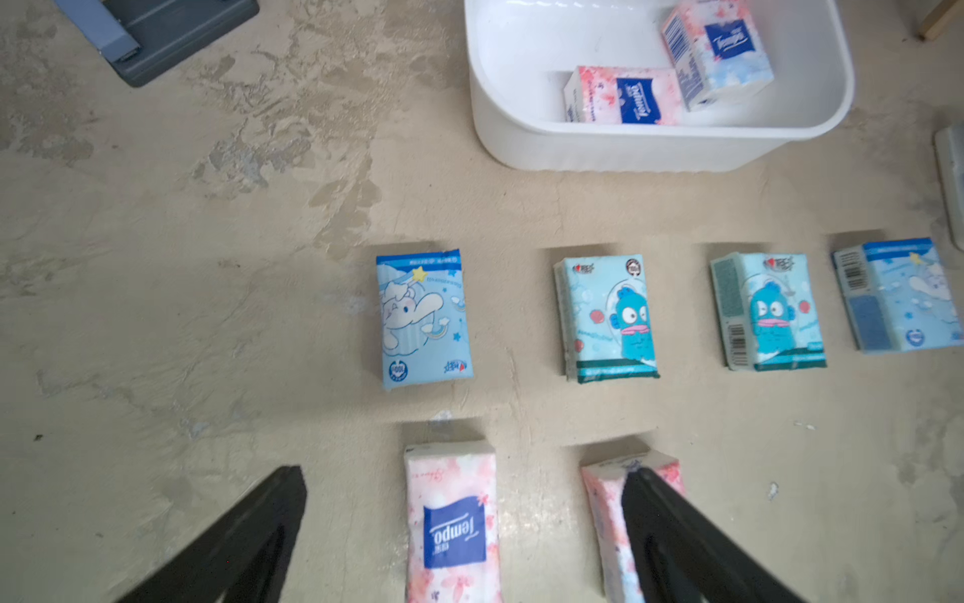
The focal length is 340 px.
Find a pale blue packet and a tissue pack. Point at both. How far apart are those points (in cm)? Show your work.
Pale blue packet: pixel (427, 355), depth ~ 18.8 cm
Tissue pack: pixel (761, 283), depth ~ 21.7 cm
Gap across the image ~ 21.5 cm
Depth gap = 21.7 - 18.8 = 2.9 cm
Straight-line distance = sqrt(gap across the image**2 + depth gap**2) = sqrt(21.5**2 + 2.9**2) = 21.7 cm
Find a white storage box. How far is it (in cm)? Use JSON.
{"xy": [530, 38], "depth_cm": 26.4}
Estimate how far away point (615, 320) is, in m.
0.203
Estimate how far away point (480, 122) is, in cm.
21.8
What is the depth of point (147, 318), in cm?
20.4
